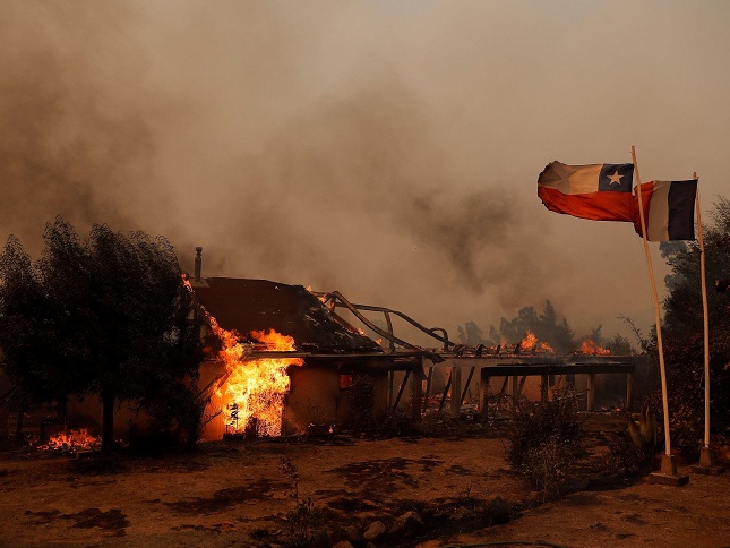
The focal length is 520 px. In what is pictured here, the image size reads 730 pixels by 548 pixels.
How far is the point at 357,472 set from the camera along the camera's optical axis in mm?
12916

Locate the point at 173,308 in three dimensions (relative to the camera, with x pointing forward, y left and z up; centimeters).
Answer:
(1454, 547, -99)

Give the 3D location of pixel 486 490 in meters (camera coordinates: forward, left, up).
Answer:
(11.45, -2.63, -4.74)

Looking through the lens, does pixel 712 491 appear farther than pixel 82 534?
Yes

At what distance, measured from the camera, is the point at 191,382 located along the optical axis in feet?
50.6

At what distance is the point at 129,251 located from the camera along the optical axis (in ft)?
46.3

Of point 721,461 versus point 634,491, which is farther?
point 721,461

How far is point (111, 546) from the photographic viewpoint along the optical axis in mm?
7467

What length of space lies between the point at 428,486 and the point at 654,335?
23271mm

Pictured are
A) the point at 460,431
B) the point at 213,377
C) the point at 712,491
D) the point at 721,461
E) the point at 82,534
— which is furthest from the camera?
the point at 460,431

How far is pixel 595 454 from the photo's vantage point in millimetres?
15551

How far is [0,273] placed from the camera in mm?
12690

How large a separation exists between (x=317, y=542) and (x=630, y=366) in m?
24.0

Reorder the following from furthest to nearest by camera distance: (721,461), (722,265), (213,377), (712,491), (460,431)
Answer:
(722,265)
(460,431)
(213,377)
(721,461)
(712,491)

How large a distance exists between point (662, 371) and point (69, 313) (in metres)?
13.7

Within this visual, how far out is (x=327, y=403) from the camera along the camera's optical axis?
19.5m

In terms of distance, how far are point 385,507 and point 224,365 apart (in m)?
9.13

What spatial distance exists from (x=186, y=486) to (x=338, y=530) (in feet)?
15.1

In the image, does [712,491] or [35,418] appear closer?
[712,491]

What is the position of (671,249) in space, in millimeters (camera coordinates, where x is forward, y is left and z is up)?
(74594, -42829, 3375)

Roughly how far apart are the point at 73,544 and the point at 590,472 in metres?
11.3

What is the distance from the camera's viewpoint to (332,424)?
19.5 meters

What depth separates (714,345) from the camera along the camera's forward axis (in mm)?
12610
